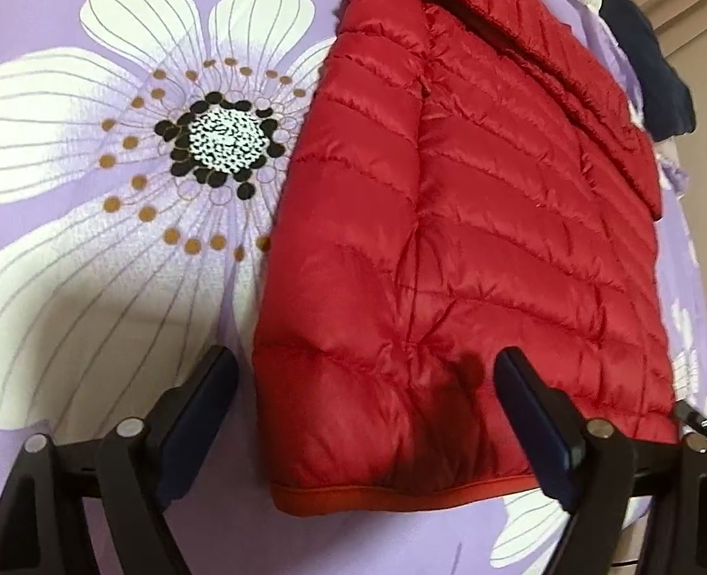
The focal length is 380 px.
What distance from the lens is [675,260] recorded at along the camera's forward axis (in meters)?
0.425

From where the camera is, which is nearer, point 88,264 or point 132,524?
point 132,524

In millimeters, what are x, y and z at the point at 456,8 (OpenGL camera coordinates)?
(74, 201, -208)

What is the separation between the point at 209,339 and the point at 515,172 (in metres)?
0.160

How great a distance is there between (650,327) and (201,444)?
31.7cm

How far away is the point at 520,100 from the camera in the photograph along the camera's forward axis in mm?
204

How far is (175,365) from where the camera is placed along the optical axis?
102mm

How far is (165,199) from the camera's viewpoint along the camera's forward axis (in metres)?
0.112

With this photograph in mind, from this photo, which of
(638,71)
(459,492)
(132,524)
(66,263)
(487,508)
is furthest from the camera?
(638,71)

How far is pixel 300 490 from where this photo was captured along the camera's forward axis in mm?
92

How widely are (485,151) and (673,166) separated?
0.706 m

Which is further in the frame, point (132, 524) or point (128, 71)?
point (128, 71)

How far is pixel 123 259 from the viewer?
101mm

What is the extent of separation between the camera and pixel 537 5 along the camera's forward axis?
0.239 meters

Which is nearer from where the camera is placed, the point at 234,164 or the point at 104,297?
the point at 104,297

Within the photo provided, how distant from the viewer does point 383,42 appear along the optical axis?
16.4 cm

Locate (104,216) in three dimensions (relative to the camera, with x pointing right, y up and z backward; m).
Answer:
(-0.082, 0.021, -0.100)

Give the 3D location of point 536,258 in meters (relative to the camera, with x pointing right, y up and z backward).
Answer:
(0.084, 0.012, -0.155)

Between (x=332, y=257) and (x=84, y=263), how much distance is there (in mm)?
81

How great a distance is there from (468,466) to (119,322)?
12.1cm

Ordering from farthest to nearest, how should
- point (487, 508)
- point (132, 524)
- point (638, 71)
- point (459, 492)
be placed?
point (638, 71) → point (487, 508) → point (459, 492) → point (132, 524)

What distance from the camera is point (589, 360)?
0.147 m

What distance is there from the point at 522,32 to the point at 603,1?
51.1 centimetres
